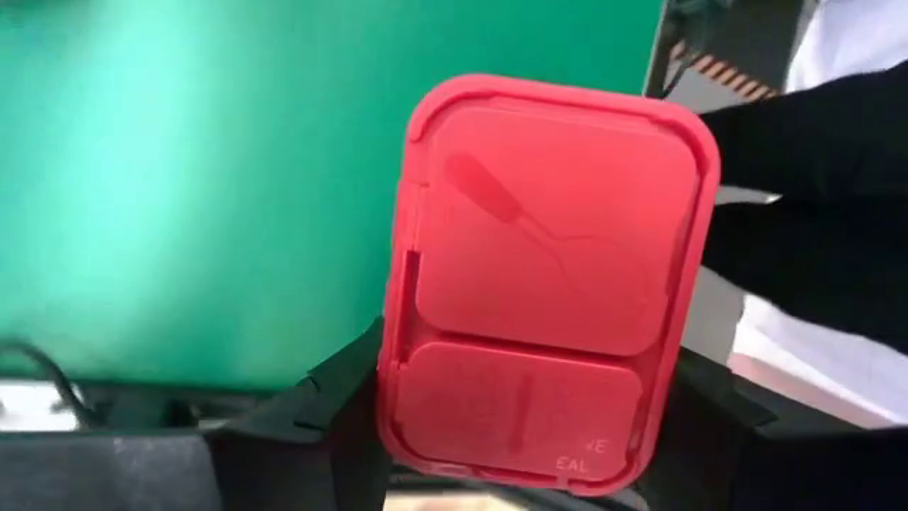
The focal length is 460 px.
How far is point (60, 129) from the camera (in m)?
0.272
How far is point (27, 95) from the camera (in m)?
0.264
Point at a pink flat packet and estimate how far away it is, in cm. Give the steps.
Location: (546, 277)
Edge pixels: (516, 482), (572, 88)
Apparent size = √((572 − 516)² + (482 − 88)²) = 398 px
Real size ≈ 6.5 cm
Depth = focal length × real size ÷ apparent size = 460 × 6.5 ÷ 398 = 7.5 cm
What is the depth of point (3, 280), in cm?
27.2
